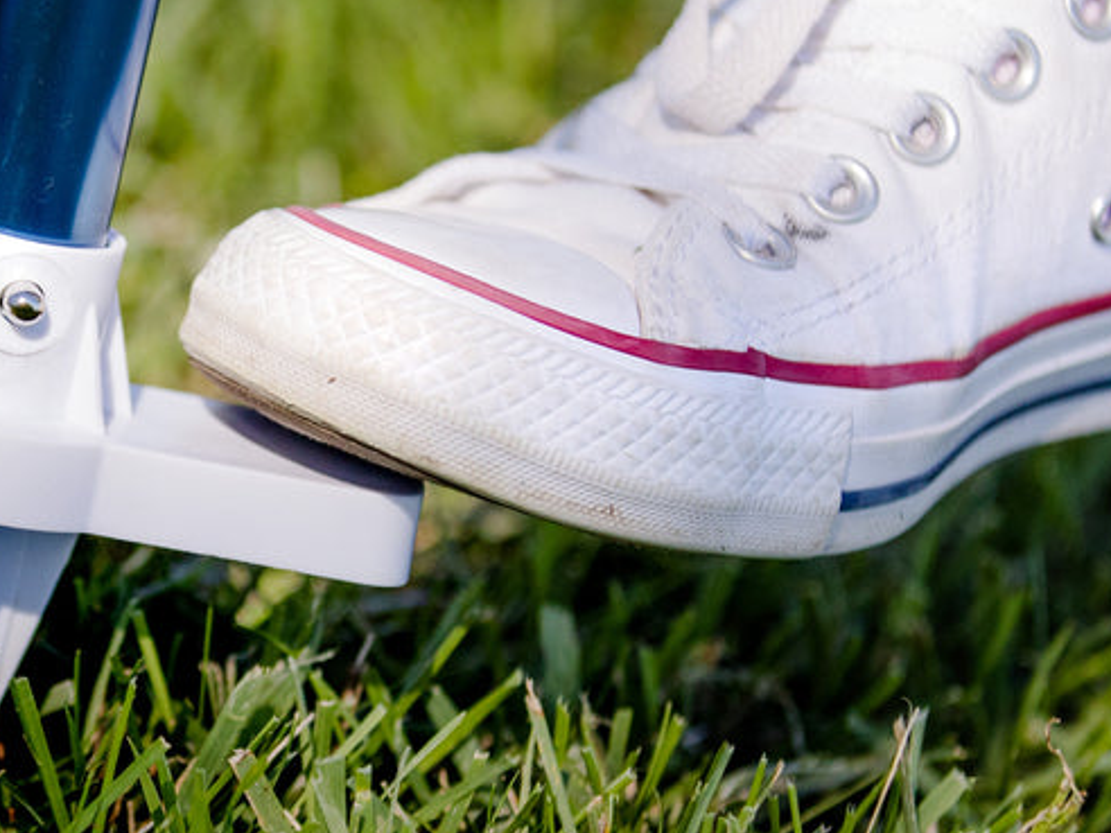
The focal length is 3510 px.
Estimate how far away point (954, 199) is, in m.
0.69
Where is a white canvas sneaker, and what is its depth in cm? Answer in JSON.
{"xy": [947, 161], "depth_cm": 68.6}
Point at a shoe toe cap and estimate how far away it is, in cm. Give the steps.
Position in the image: (434, 258)
Edge pixels: (229, 235), (633, 287)
Size in the image = √((633 - 229)² + (287 - 235)²) = 407 px
Real size ≈ 7.3 cm
Depth = focal length · real size / size in the image = 3510 · 7.3 / 407 = 63.0 cm
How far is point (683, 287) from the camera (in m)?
0.64
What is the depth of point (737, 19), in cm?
69.9
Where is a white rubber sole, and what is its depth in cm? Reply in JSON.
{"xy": [809, 418], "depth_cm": 65.0}
